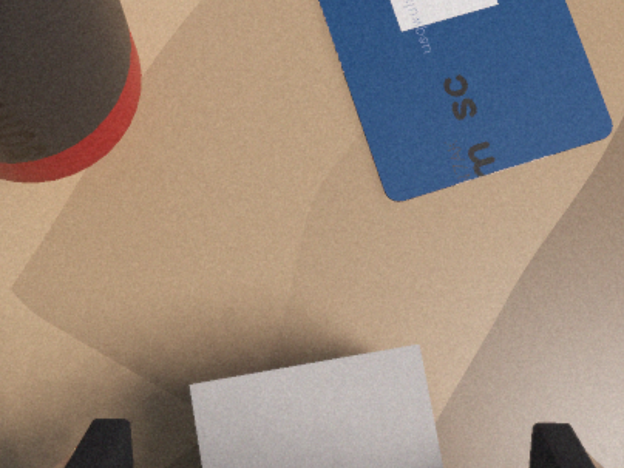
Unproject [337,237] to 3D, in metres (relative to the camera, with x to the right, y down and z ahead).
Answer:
(0.005, 0.001, 0.170)

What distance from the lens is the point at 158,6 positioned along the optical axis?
0.583ft

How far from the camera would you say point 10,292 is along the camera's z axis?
0.16 m

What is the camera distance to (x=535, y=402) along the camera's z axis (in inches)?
6.55

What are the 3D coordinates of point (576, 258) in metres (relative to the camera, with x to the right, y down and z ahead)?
(0.058, 0.005, 0.173)

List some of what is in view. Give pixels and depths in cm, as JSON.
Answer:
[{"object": "card", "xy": [450, 37], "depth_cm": 18.0}]

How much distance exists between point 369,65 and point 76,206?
7.0 centimetres

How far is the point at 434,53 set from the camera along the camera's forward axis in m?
0.18

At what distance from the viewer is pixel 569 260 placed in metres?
0.17

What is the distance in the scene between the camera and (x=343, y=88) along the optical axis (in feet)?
0.58

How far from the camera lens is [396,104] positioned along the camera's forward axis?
0.18 metres

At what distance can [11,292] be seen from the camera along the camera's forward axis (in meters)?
0.16

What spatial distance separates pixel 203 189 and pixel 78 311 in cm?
3.6
